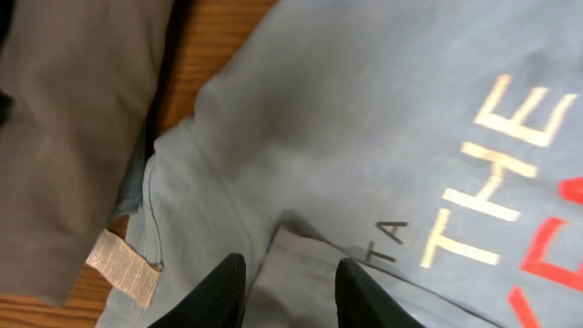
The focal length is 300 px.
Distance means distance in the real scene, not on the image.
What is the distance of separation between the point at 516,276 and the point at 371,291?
115mm

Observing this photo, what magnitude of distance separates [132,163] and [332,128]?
92 millimetres

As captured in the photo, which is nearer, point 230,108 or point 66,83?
point 66,83

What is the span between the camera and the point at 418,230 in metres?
0.14

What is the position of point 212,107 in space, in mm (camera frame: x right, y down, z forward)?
(-38, -27, 140)

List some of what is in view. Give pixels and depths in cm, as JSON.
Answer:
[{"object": "light blue cotton T-shirt", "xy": [365, 108], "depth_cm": 13.3}, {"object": "woven off-white neck label", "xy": [123, 264], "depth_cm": 16.6}]

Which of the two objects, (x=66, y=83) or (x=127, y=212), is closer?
(x=66, y=83)

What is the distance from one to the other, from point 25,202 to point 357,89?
135mm

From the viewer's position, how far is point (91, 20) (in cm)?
9.2

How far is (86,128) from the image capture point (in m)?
0.10

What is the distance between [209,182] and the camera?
14.9 cm

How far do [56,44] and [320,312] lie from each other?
0.522 feet

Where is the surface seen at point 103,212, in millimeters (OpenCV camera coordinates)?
(-76, 19, 118)

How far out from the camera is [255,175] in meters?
0.14

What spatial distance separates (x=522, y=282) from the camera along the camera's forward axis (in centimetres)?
13.9

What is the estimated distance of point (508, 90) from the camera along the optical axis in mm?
124

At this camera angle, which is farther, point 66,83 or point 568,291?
point 568,291

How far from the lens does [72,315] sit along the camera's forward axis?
0.18 meters
